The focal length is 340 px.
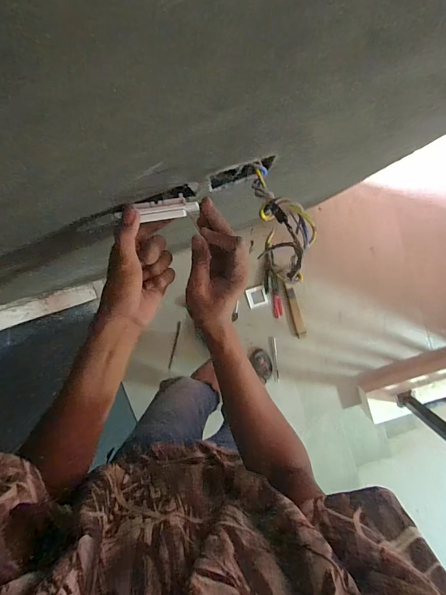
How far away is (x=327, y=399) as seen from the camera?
1.47 meters

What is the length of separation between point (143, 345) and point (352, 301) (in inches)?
36.43

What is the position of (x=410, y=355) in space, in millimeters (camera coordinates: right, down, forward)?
(798, 248, 1428)

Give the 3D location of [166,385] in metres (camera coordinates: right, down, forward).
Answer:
(-0.166, 0.258, 0.980)

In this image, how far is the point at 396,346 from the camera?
1.46 m

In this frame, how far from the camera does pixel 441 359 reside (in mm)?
1393

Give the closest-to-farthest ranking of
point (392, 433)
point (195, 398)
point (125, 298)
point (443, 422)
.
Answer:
point (125, 298) < point (195, 398) < point (443, 422) < point (392, 433)

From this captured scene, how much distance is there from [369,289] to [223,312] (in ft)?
4.04

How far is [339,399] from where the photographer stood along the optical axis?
1.48 metres

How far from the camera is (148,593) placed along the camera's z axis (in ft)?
0.86

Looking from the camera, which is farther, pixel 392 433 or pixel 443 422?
pixel 392 433

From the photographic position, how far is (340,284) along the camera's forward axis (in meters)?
1.48

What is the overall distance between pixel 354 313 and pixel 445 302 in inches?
14.10

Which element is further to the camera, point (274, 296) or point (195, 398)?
point (274, 296)

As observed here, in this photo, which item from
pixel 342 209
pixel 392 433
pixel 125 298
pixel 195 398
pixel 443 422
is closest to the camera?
pixel 125 298

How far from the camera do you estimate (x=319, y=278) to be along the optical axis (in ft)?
4.85

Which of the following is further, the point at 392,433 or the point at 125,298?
the point at 392,433

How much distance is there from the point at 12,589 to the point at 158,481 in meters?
0.23

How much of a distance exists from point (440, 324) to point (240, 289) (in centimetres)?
136.9

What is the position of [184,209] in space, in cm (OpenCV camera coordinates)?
(-4.0, -9.2, 34.8)

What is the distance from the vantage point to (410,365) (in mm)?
1427

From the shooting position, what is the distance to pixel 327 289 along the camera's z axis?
148.6 cm

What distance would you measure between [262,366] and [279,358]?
0.273 ft
